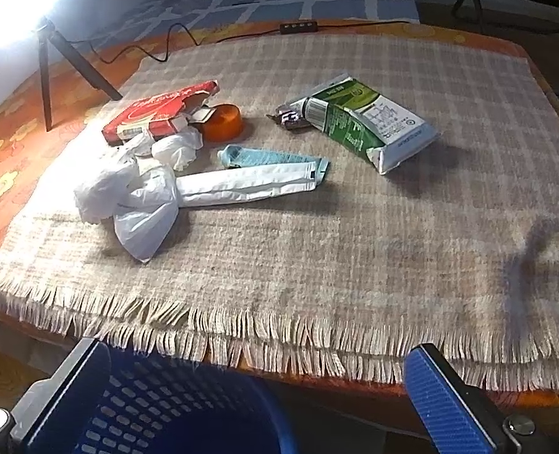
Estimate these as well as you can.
Prompt: How far back from the lens is the spot at pixel 332,203?
Response: The depth is 33.2 centimeters.

Prompt: How far back from the lens is the spot at pixel 517,279?
Response: The depth is 25.2 centimeters.

Prompt: How far back from the lens is the spot at pixel 368,136?
Response: The depth is 33.8 centimeters.

